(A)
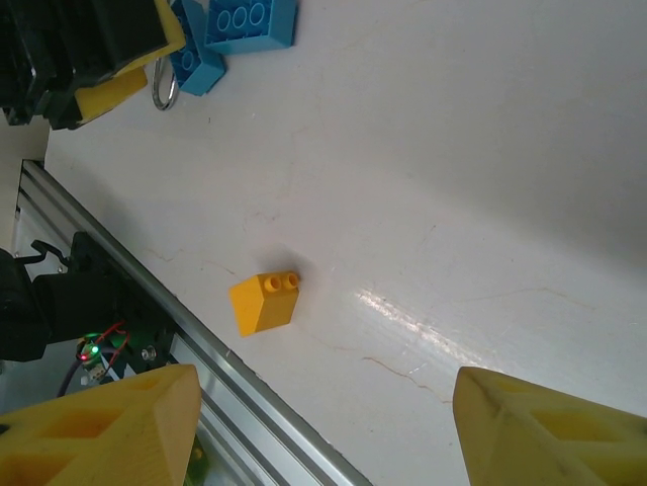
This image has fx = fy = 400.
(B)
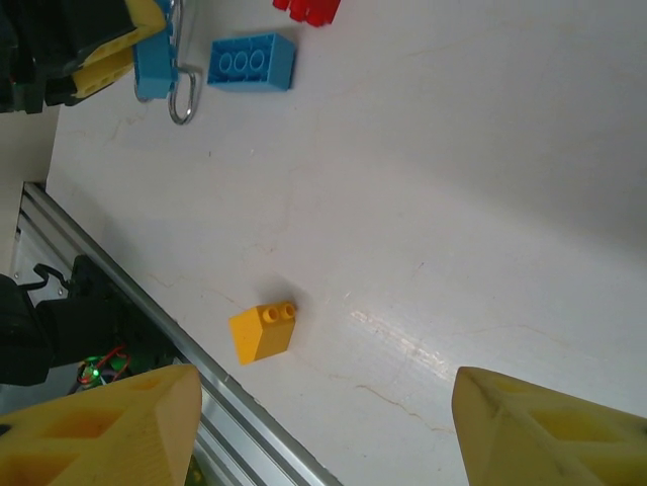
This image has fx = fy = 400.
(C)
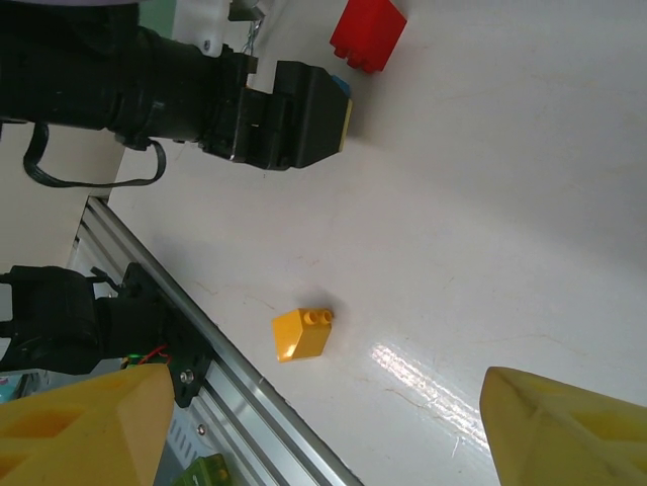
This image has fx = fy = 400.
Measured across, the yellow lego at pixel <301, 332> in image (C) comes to 0.04 m.
